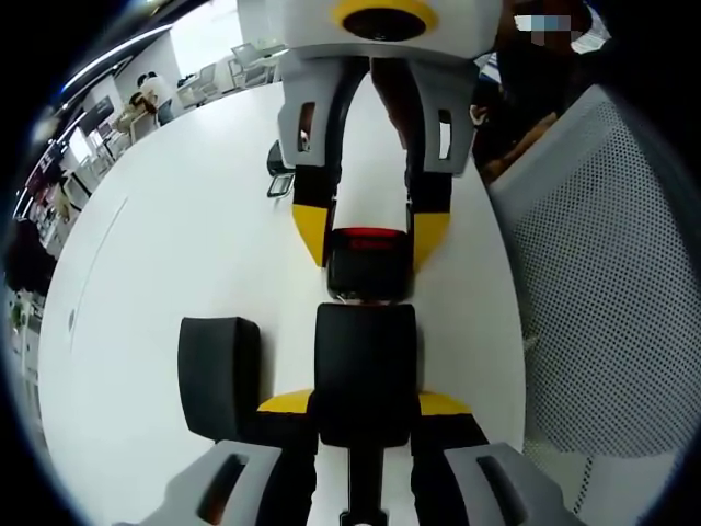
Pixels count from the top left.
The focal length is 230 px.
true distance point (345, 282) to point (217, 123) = 16.9in.
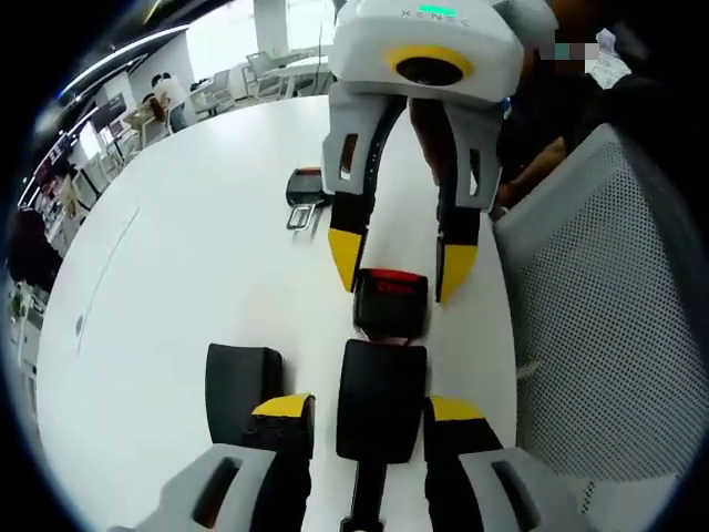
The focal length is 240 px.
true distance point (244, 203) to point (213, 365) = 7.4in.
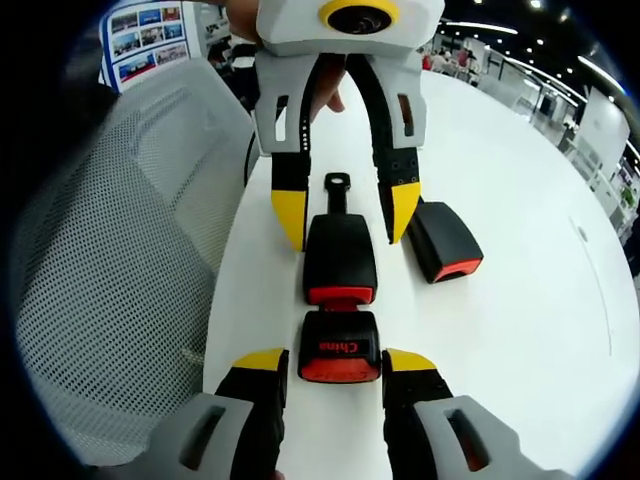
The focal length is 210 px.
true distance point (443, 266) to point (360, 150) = 8.2in.
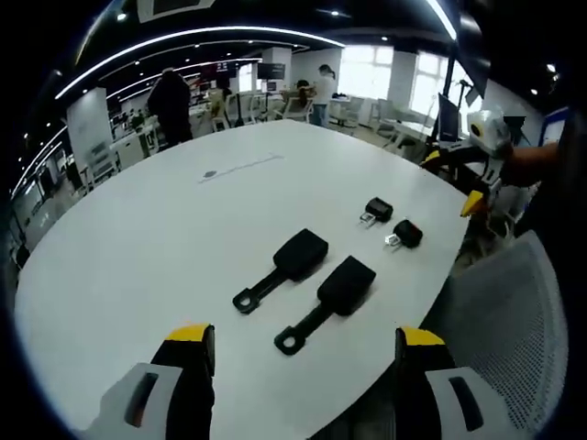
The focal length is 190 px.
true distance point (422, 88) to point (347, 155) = 156.6in.
